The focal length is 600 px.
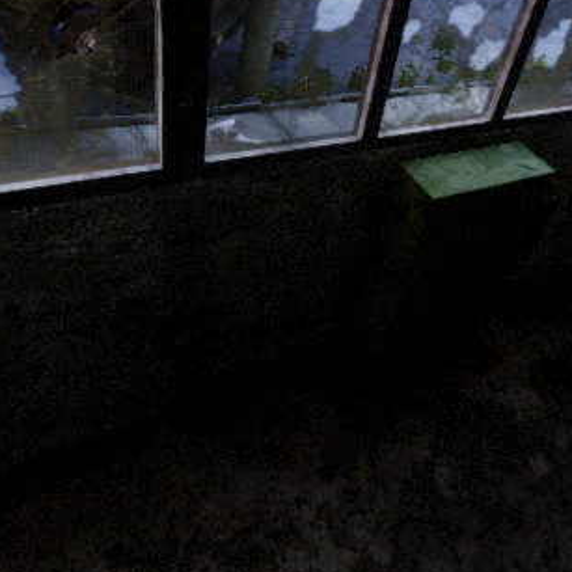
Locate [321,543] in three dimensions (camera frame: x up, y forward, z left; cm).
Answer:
(-200, 499, -33)

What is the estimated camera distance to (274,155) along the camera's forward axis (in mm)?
3976

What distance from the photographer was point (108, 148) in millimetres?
8544

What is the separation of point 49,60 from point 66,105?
1.86 metres

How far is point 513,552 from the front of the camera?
5042mm

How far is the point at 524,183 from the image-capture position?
462cm

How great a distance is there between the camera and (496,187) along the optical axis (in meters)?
4.43

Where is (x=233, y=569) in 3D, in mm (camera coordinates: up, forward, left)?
(-2079, 4821, 340)

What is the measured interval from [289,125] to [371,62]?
19.0 ft

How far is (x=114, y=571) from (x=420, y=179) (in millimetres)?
3609

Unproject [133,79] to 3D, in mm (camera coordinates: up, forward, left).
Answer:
(3227, 9257, 2276)

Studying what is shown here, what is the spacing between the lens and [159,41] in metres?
3.14

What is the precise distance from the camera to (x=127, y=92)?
9.66 metres

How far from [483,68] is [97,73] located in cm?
796

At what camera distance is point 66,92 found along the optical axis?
30.9 feet

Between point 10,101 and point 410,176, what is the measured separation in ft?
23.0

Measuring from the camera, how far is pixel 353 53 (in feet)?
39.2
